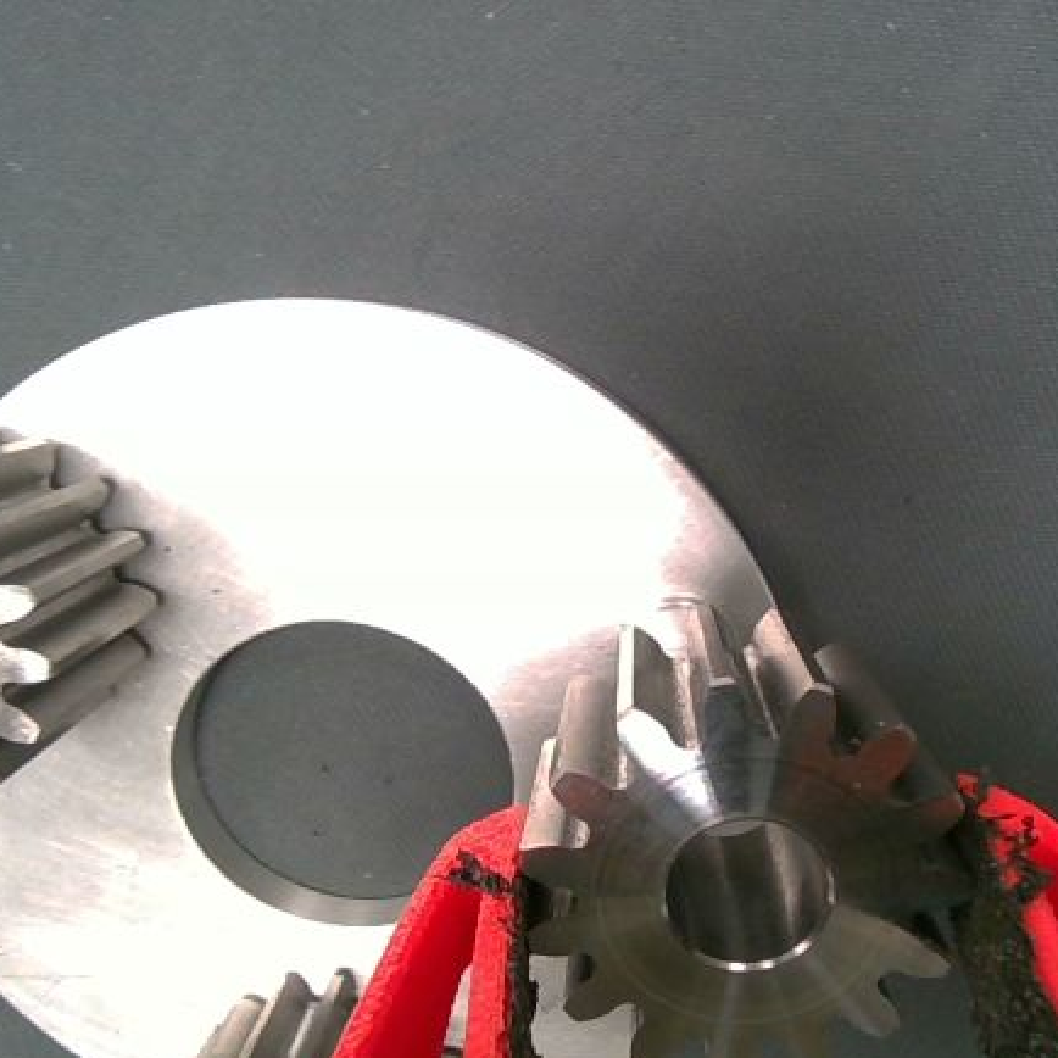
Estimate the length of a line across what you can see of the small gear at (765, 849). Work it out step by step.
Actual size ≈ 4.1 cm
Edge pixels: (535, 795), (964, 896)
Size in the image = √((964 - 535)² + (896 - 795)²) = 441 px
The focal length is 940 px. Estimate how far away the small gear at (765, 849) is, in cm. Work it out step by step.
Depth = focal length · actual size / size in the image = 940 · 4.1 / 441 = 8.7 cm
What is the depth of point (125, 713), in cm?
13.3
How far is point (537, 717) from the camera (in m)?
0.135
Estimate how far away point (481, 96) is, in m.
0.119
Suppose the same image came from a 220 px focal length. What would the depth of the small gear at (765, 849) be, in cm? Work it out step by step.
Depth = focal length · actual size / size in the image = 220 · 4.1 / 441 = 2.0 cm
